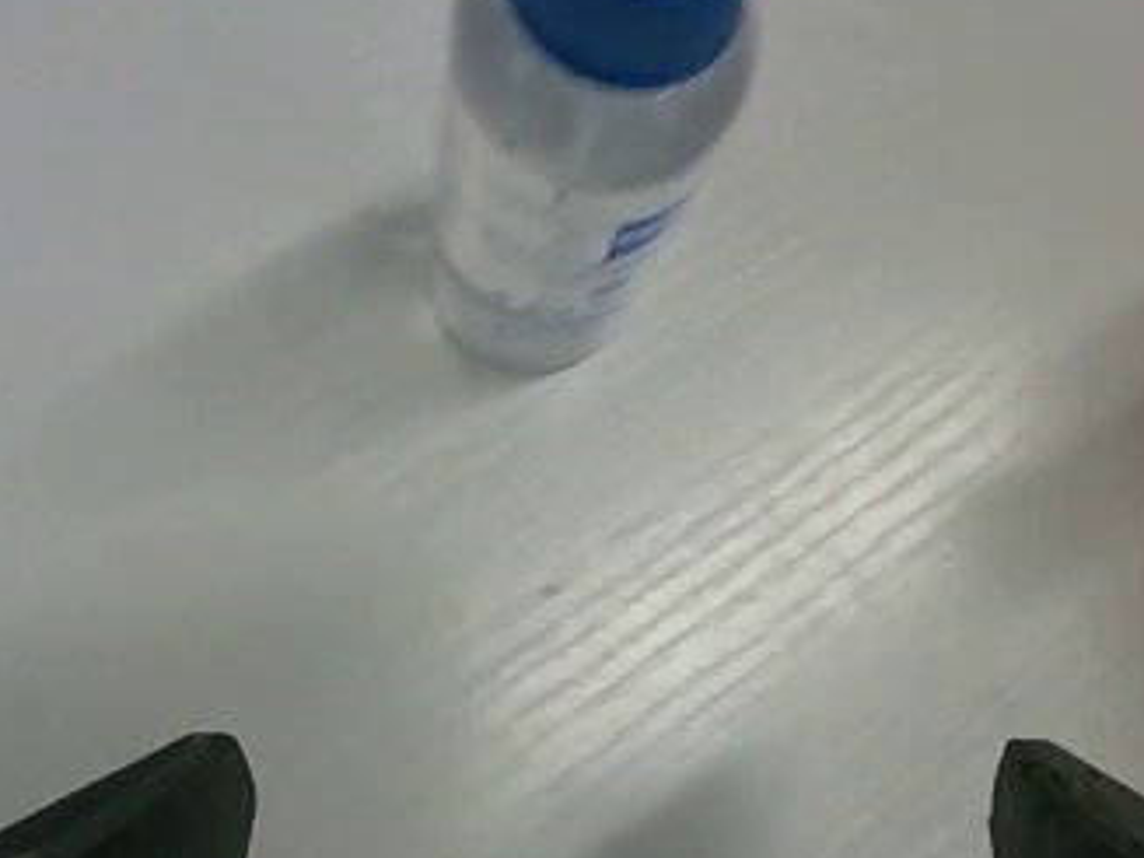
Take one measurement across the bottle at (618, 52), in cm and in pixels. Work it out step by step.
Physical size ~ 2.9 cm
Edges: (454, 18), (748, 80)
Size in the image = sqrt((748 - 454)**2 + (80 - 18)**2) = 300 px
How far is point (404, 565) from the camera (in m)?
0.204
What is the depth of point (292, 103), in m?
0.206
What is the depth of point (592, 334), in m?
0.196
